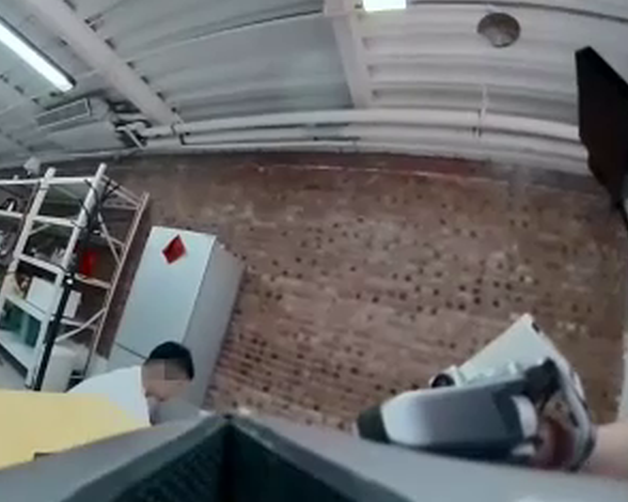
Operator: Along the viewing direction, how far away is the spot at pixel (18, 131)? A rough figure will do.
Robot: Roughly 356cm
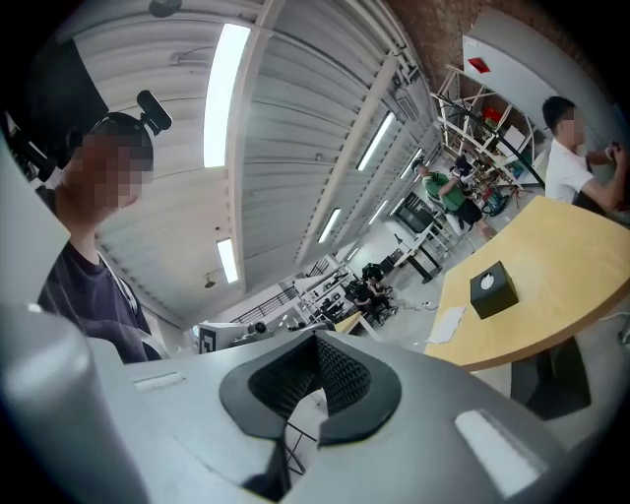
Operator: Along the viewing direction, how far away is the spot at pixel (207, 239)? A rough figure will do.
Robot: Roughly 204cm
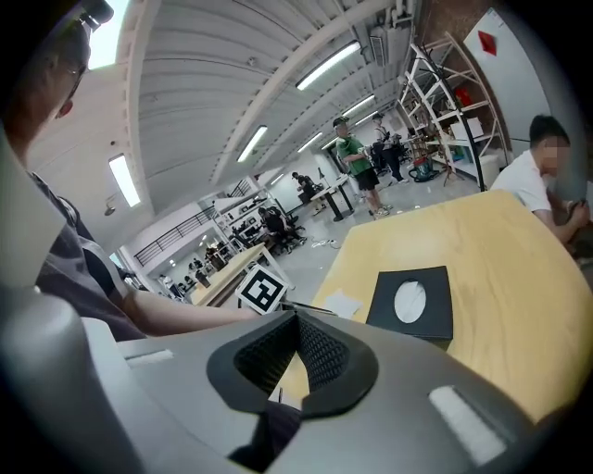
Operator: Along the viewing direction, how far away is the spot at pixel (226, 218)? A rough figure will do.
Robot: Roughly 368cm
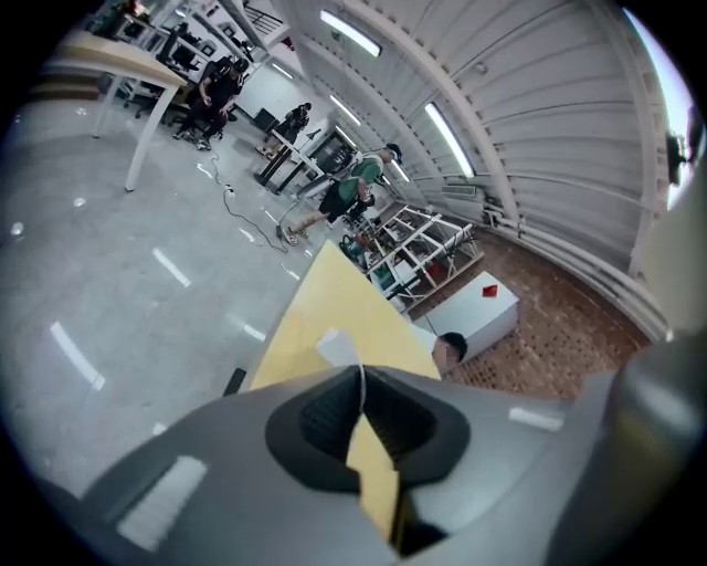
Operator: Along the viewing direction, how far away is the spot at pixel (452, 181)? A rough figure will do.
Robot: Roughly 322cm
